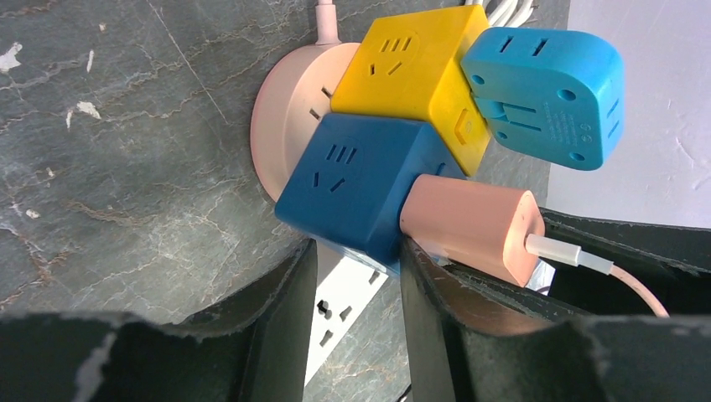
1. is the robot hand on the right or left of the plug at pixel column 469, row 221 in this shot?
Left
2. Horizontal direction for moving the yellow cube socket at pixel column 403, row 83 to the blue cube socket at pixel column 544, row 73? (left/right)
Right
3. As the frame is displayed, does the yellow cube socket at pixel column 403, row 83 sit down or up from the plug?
Up
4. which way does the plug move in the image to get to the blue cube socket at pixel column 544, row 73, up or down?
Up
